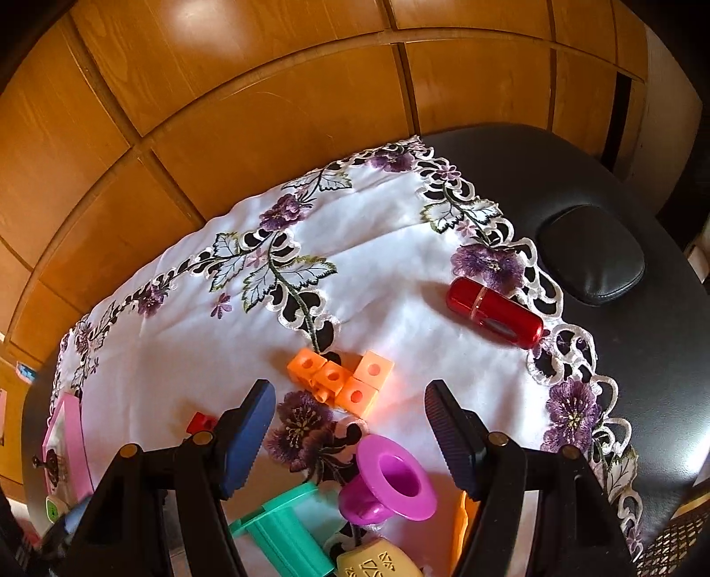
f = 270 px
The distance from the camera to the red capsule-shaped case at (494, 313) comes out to 6.1 inches.
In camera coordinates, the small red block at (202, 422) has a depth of 7.1 inches.
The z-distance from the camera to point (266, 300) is 9.2 inches.
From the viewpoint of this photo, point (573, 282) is 6.8 inches away.
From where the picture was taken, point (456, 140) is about 11.7 inches away.
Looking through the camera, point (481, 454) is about 2.5 inches away.
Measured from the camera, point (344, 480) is 5.7 inches away.
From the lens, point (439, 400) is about 3.6 inches away.
